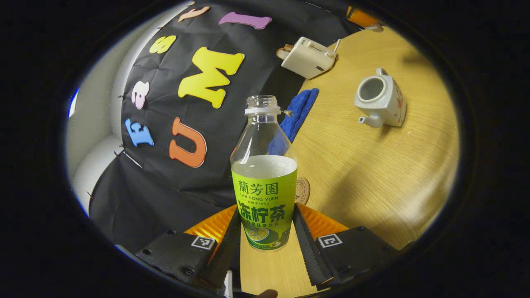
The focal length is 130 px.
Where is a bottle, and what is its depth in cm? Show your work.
Pixel: (263, 164)
Opposite edges: (232, 172), (296, 172)
Size in the image = 296 - 232 = 64 px
Actual size ≈ 5.4 cm
Distance from the camera = focal length · actual size / size in the image = 130 · 5.4 / 64 = 11.0 cm
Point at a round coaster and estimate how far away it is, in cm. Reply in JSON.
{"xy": [302, 183], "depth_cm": 30.1}
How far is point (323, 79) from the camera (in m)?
0.395
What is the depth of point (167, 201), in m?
0.733
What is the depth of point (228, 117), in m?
0.659
